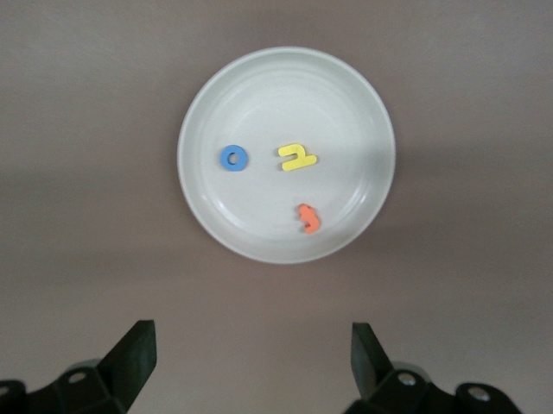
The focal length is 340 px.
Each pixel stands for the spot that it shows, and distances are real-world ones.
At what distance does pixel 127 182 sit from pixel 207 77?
5.11 inches

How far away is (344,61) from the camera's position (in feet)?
1.001

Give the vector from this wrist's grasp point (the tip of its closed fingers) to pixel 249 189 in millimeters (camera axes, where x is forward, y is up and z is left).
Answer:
(168, 79, 18)

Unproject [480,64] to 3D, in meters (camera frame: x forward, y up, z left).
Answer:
(0.310, 0.135, -0.189)

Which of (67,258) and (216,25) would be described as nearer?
(216,25)

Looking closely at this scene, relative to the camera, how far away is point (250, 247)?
34.1 cm

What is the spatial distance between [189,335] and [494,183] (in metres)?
0.376

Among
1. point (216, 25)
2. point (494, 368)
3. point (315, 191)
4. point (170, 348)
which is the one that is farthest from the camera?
point (494, 368)

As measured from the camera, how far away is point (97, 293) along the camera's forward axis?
1.207ft

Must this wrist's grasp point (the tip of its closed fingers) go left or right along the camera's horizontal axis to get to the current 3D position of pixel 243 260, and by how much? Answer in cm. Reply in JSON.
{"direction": "left", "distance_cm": 2.8}

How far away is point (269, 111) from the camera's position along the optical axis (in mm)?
310

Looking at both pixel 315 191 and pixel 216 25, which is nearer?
pixel 216 25

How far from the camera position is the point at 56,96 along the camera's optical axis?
303 mm

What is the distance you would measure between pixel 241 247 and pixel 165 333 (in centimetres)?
15.0

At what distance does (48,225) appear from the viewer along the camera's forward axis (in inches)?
13.43

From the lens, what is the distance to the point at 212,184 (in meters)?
0.325

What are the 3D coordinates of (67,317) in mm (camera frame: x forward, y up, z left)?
(376, -125, 239)

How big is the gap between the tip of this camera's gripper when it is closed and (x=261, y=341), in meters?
0.253

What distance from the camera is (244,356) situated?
0.402 m

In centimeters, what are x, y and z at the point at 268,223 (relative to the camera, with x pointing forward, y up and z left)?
(34.4, -1.6, 1.1)

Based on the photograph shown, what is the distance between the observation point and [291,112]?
31.1 centimetres

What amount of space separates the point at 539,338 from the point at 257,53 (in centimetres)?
46.9

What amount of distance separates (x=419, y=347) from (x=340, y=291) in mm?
133

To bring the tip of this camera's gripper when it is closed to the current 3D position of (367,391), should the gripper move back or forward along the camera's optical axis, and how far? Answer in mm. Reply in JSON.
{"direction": "back", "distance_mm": 43}

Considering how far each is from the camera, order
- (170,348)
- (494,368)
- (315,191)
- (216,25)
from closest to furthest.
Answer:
(216,25) < (315,191) < (170,348) < (494,368)

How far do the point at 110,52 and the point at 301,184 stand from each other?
0.211 metres

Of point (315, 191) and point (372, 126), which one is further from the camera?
point (315, 191)
